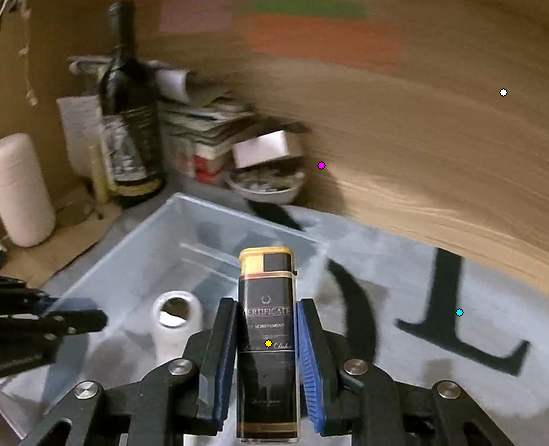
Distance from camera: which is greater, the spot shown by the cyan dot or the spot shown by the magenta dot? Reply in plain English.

For the spot shown by the cyan dot versus the spot shown by the magenta dot, the deeper object is the spot shown by the magenta dot.

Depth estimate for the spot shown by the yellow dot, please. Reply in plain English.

In camera coordinates, the spot shown by the yellow dot has a depth of 10.5 cm.

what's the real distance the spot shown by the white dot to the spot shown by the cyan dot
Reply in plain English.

A string stretched from the spot shown by the white dot to the spot shown by the cyan dot would measure 26.6 cm.

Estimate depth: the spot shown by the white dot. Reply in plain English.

The distance from the camera to the spot shown by the white dot is 27.0 cm.

